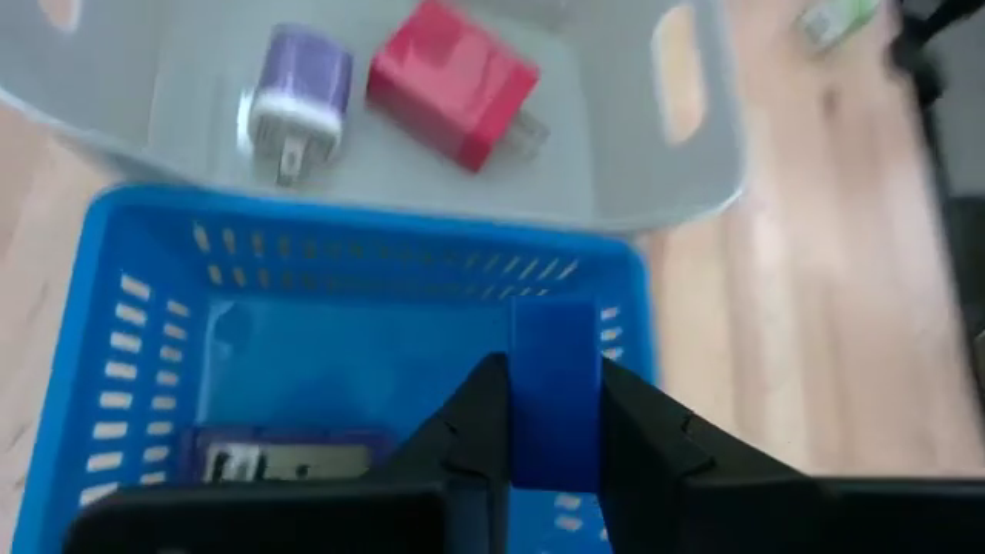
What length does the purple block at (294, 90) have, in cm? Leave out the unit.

5.4

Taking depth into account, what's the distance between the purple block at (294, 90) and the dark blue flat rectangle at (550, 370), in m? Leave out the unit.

0.134

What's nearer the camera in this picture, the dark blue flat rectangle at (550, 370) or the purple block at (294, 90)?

dark blue flat rectangle

